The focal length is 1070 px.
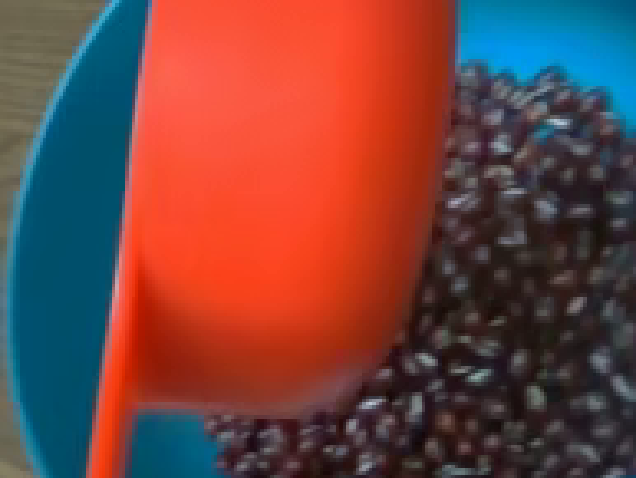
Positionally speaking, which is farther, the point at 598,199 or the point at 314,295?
the point at 598,199

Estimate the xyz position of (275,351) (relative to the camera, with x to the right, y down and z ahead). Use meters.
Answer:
(-0.004, 0.011, 0.102)

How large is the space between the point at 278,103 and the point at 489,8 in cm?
17.1

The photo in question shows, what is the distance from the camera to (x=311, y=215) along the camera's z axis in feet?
0.33

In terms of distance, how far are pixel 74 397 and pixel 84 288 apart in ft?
0.10

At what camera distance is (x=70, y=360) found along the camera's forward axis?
253 mm

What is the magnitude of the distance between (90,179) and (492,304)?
0.10 meters

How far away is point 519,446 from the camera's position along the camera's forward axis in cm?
23.6

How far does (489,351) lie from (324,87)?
0.15m

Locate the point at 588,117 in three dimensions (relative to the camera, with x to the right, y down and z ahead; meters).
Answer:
(0.057, -0.025, 0.251)

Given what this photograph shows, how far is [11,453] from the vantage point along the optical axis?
0.37 m

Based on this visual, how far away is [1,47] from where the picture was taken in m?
0.43

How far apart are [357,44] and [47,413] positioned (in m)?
0.16

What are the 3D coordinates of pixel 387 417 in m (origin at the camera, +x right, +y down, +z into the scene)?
(0.015, 0.040, 0.246)

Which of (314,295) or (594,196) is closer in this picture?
(314,295)

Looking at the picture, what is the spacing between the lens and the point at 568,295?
0.24m

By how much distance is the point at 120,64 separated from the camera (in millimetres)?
259

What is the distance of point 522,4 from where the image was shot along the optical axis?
0.26 metres

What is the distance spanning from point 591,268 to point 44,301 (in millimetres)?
123

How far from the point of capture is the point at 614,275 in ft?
0.77
